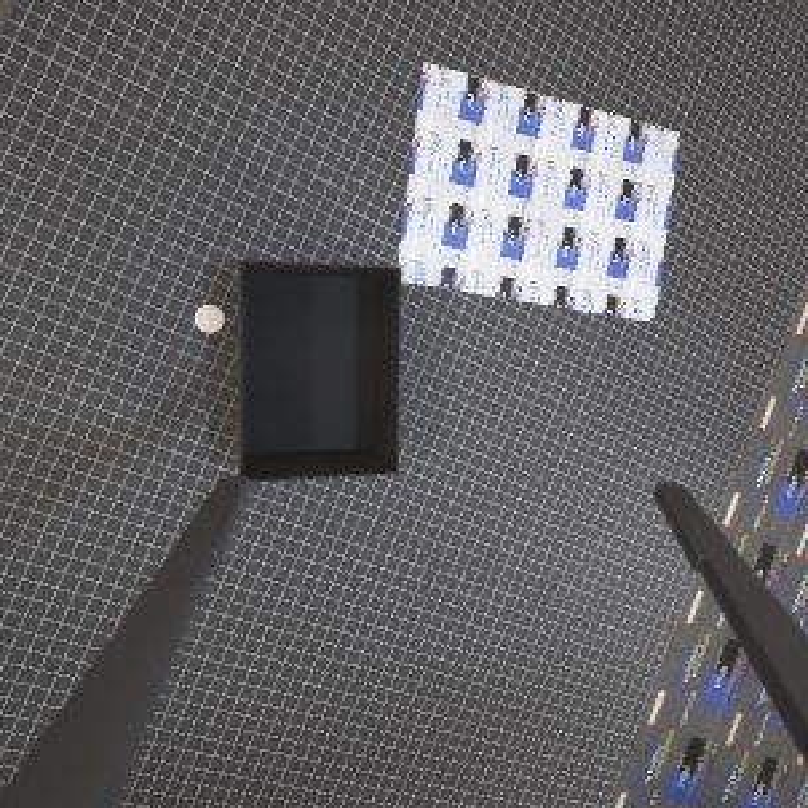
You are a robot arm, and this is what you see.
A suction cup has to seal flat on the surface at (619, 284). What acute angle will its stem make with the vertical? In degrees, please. 0°
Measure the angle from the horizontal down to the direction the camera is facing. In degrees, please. 74°
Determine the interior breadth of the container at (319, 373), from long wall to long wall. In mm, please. 119 millimetres
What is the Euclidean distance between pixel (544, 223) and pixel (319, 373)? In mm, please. 275 millimetres
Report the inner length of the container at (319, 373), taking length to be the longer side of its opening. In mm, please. 162 millimetres
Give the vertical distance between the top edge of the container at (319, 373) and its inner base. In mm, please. 96 millimetres
